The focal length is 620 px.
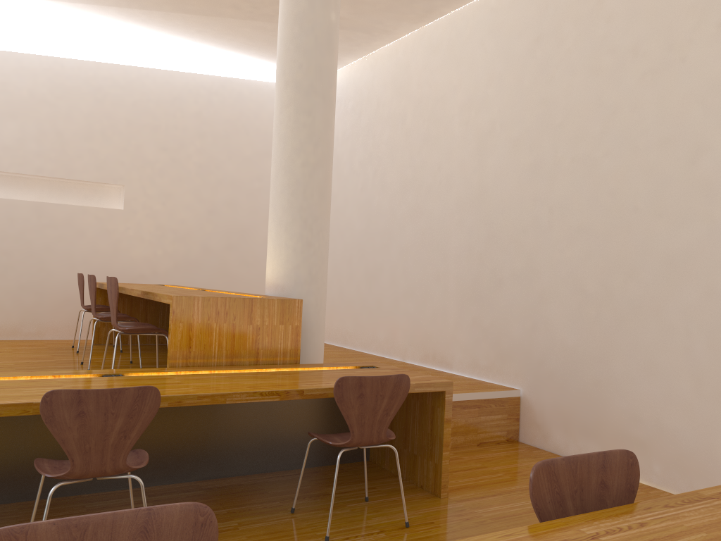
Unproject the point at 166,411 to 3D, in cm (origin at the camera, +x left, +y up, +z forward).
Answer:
(101, -73, 325)

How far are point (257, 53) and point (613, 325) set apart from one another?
16.2ft

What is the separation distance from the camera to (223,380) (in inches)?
116

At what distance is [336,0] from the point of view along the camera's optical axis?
4303mm

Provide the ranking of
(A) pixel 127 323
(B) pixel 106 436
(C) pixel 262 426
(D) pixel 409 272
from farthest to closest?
(D) pixel 409 272, (A) pixel 127 323, (C) pixel 262 426, (B) pixel 106 436

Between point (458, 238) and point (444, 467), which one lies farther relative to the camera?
point (458, 238)

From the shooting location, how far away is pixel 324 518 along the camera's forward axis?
9.47ft

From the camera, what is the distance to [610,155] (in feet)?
13.1

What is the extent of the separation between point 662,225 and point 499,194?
143 cm

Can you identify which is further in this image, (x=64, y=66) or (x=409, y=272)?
(x=64, y=66)

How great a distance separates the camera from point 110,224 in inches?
259

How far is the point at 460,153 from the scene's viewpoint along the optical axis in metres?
5.30

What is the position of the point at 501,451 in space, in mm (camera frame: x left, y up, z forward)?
(-958, -1226, 4239)

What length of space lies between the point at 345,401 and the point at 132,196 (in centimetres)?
485

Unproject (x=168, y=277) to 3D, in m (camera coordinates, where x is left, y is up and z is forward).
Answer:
(2.12, -0.07, 6.88)

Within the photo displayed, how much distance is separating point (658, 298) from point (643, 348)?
1.02 ft

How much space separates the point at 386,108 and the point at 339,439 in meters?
4.28

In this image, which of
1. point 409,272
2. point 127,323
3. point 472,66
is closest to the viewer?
point 127,323

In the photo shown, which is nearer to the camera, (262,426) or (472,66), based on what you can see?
(262,426)

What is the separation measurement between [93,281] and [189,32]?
10.5 feet

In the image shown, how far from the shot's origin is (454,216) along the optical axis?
210 inches

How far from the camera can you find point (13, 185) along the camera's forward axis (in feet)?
20.8

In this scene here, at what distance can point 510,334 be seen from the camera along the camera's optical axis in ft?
15.4
